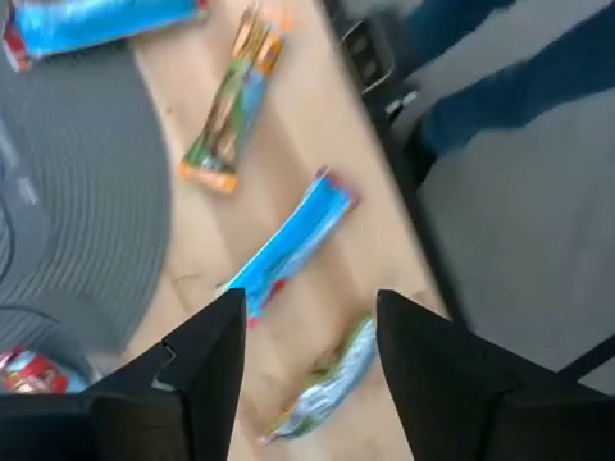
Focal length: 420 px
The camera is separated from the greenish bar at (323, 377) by 302 mm.
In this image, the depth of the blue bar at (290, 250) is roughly 288 mm.
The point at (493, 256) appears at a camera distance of 1383 mm.
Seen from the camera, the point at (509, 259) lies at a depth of 1402 mm.
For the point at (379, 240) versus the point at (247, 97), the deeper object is the point at (379, 240).
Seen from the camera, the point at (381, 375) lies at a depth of 336 mm.
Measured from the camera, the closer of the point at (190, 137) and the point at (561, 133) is the point at (190, 137).
